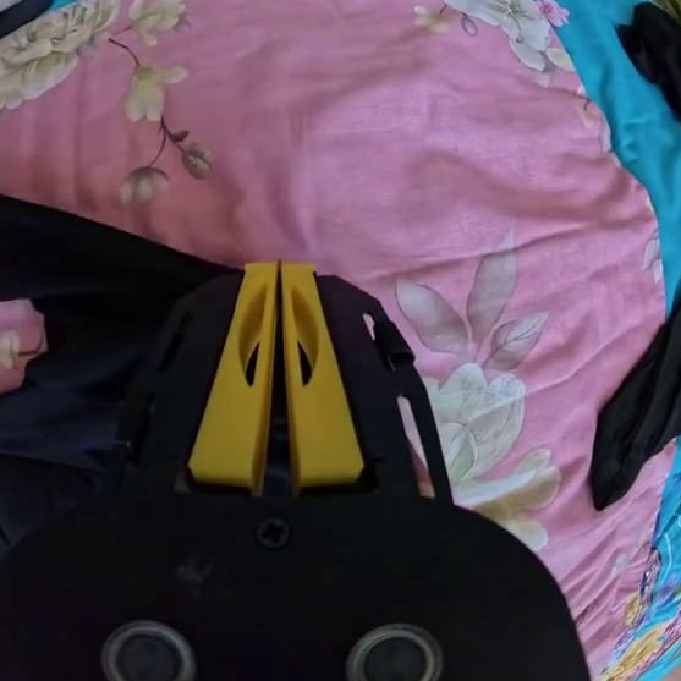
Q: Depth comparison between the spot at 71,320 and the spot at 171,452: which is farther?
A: The spot at 71,320.
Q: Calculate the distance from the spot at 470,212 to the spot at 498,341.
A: 7.9 cm.
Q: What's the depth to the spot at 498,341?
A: 20.2 cm.
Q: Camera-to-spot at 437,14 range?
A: 18.5 cm.
